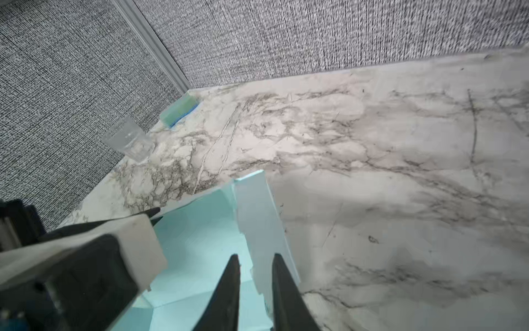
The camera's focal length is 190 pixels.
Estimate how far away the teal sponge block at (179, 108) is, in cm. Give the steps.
True size ≈ 11.2 cm
Endpoints: (162, 122), (194, 97)
Apparent size = √((194 - 162)² + (122 - 97)²) = 41 px
Depth = focal length × true size / apparent size = 190 × 11.2 / 41 = 51.9 cm
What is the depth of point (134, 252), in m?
0.084
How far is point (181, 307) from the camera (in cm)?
21.1
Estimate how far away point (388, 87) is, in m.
0.277
